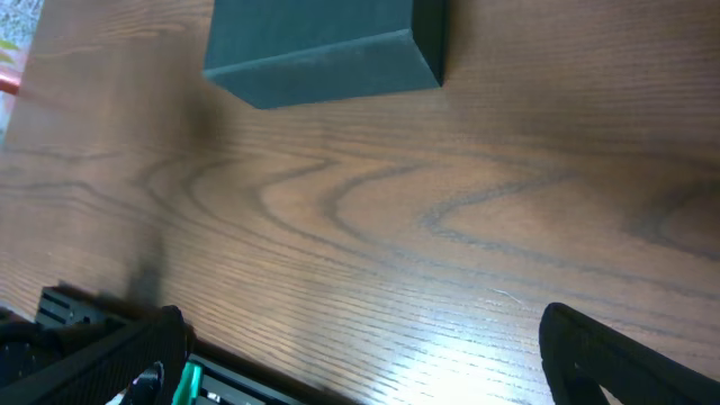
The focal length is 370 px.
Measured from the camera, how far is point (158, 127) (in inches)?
19.21

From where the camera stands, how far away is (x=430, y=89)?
31.3cm

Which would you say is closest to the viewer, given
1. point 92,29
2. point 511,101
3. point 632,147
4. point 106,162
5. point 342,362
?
point 632,147

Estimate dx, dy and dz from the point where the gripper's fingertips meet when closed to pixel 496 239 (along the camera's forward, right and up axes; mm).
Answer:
(173, 103, 7)

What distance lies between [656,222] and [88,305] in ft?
1.907

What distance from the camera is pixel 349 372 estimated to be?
0.302m

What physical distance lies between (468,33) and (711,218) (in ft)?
0.694

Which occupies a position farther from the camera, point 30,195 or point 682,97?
point 30,195

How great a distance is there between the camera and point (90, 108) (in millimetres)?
582

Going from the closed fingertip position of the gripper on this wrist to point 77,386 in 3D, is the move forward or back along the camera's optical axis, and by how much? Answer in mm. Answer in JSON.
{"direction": "back", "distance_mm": 31}

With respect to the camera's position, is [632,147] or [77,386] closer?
[77,386]

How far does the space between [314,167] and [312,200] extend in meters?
0.033

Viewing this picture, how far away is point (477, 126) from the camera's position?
0.289m

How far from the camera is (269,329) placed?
347mm

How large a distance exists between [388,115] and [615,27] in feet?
0.579

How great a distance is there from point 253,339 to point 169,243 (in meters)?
0.171

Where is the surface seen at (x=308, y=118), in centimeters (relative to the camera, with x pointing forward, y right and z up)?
(36.9, -4.8, 8.3)

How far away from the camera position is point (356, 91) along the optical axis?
1.091 feet

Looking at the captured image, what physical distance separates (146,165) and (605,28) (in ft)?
1.694

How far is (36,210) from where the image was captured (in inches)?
23.91

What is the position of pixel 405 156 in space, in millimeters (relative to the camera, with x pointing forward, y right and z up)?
(313, 42, 38)

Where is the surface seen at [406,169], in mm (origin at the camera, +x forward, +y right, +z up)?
(310, 42, 27)

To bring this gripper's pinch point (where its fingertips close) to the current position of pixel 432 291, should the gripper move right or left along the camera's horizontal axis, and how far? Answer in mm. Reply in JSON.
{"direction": "right", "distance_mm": 59}

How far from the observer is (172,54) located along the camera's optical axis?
0.500 m

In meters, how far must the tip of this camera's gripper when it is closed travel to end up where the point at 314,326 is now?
0.246

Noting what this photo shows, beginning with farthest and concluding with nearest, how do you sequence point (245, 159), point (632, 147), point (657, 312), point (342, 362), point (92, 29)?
1. point (92, 29)
2. point (245, 159)
3. point (342, 362)
4. point (632, 147)
5. point (657, 312)

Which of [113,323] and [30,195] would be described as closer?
[113,323]
